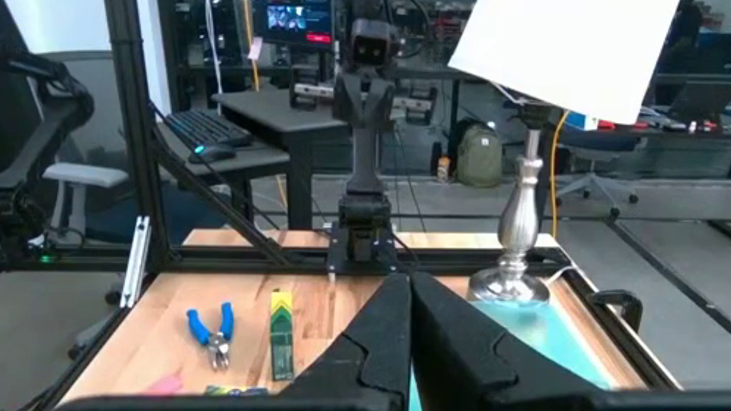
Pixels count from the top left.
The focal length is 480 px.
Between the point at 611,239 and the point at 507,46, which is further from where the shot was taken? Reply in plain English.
The point at 611,239, by depth.
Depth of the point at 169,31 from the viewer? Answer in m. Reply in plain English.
The point at 169,31 sits about 3.4 m away.
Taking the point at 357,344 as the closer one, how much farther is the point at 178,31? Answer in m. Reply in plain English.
I'd say 3.4 m.
